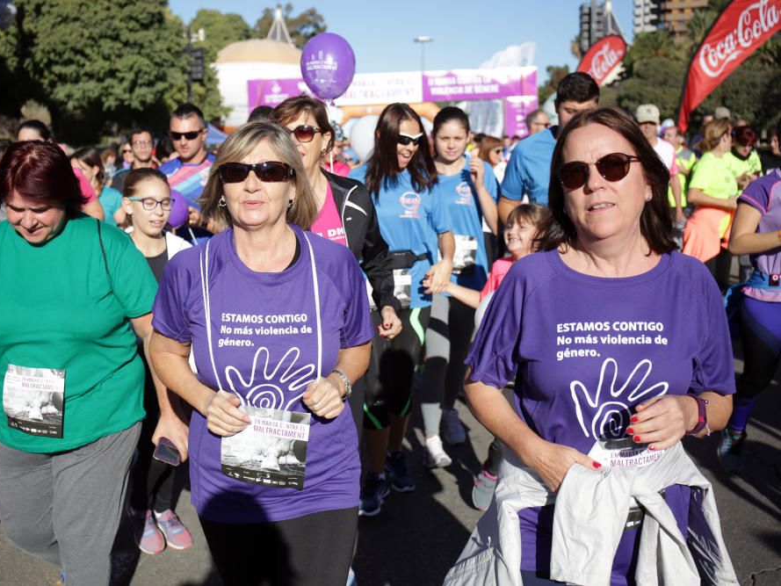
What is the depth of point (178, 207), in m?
4.652
